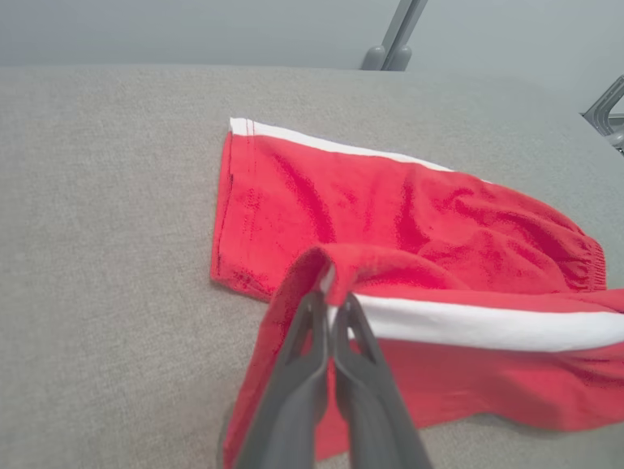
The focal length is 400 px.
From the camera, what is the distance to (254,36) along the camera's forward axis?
0.692 metres

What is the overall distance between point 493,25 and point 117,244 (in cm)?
95.4

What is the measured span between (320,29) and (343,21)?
4.4cm

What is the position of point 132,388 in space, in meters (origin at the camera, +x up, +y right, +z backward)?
(-0.073, -0.084, -0.186)

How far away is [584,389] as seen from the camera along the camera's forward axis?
242 millimetres

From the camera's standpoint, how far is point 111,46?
0.615 meters

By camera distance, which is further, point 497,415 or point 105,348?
point 497,415

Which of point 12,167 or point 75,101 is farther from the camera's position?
point 75,101

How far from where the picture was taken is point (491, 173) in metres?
0.414

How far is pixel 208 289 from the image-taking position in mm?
229

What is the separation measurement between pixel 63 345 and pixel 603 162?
2.154 ft

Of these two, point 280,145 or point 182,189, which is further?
point 280,145

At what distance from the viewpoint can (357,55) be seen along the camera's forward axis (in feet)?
2.660

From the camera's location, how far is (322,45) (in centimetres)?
76.2

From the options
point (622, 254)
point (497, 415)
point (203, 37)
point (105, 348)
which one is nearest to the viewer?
point (105, 348)

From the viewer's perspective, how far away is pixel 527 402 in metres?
0.230

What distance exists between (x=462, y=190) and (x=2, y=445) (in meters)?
0.328

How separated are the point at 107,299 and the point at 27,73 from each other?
211 millimetres

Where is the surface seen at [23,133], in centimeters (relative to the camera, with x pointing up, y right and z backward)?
(6.4, -18.3, -26.7)

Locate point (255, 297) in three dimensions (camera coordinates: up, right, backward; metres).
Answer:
(-0.037, -0.033, -0.234)

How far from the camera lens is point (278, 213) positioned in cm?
27.0

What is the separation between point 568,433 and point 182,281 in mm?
277

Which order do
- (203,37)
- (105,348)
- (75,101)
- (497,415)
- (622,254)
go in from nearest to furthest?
(105,348), (497,415), (75,101), (622,254), (203,37)
